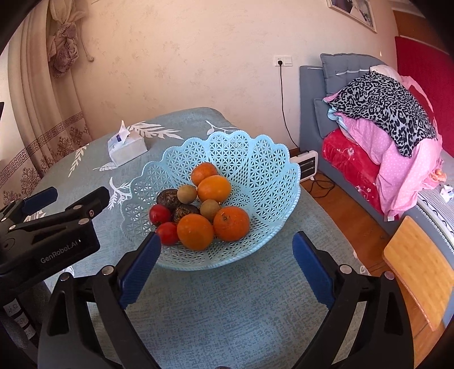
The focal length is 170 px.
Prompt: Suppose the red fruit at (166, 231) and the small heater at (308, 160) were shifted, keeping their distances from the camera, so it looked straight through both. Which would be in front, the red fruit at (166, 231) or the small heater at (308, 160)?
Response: the red fruit

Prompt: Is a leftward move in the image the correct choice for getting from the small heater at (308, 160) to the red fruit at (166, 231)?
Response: yes

